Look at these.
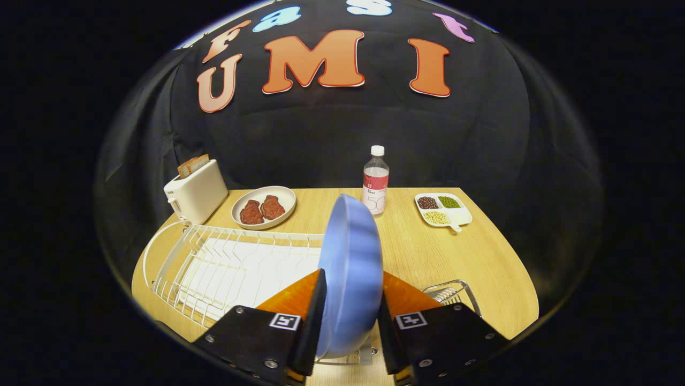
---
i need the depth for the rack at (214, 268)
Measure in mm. 270 millimetres.
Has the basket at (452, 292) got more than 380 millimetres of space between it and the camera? No.
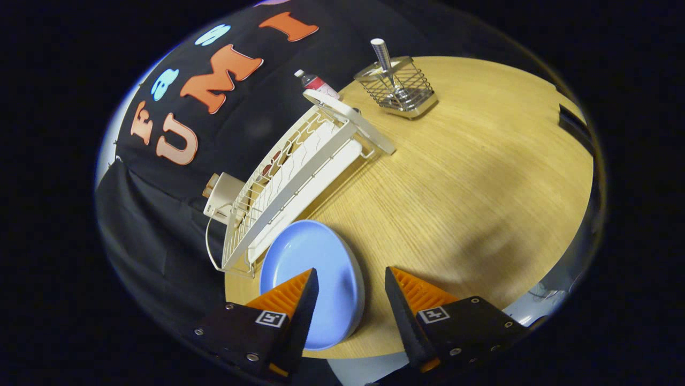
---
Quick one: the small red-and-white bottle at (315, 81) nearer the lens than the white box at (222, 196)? Yes.
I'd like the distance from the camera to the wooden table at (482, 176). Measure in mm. 145 millimetres.
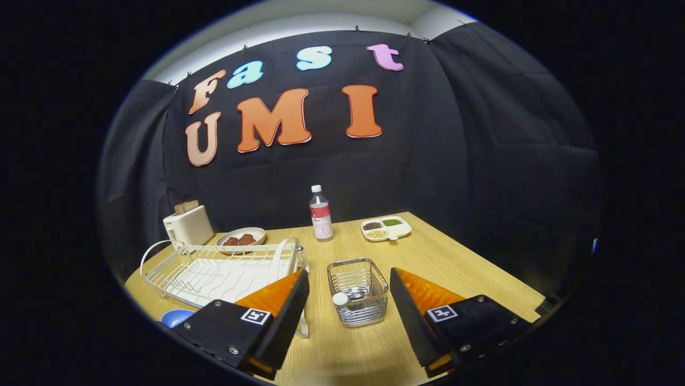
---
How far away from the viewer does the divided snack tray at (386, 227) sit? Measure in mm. 530 millimetres.
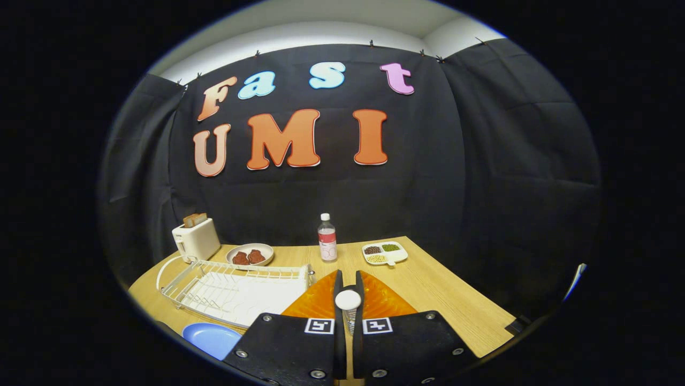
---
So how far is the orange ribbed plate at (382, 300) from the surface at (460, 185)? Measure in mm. 867 millimetres.
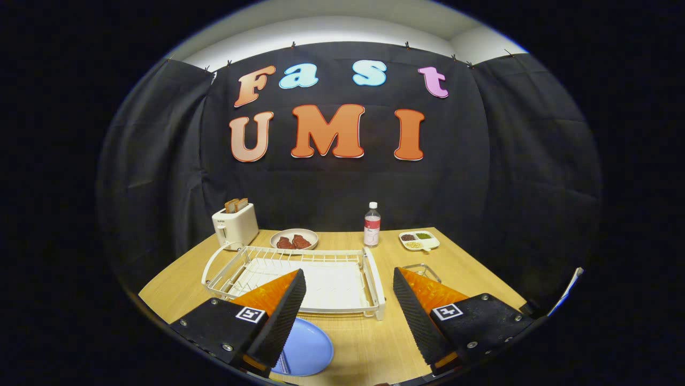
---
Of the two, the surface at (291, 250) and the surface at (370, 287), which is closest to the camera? The surface at (370, 287).
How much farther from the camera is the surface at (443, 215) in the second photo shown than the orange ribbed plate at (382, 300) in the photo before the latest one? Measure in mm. 70 millimetres.
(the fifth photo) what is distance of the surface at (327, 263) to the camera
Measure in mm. 524 millimetres.
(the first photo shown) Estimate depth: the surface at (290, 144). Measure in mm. 573 millimetres.
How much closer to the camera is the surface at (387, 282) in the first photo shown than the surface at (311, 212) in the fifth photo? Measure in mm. 752 millimetres.
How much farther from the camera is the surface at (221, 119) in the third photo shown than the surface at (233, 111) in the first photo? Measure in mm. 123 millimetres.
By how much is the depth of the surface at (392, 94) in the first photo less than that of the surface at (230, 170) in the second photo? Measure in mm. 304 millimetres.
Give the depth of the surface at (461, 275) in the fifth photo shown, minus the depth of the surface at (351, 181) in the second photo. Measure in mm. 126 millimetres.
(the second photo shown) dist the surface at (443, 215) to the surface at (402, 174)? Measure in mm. 85 millimetres.
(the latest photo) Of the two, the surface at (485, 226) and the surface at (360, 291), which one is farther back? The surface at (485, 226).
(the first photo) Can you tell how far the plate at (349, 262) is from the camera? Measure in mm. 92 millimetres.
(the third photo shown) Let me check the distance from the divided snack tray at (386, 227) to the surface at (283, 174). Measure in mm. 483 millimetres.
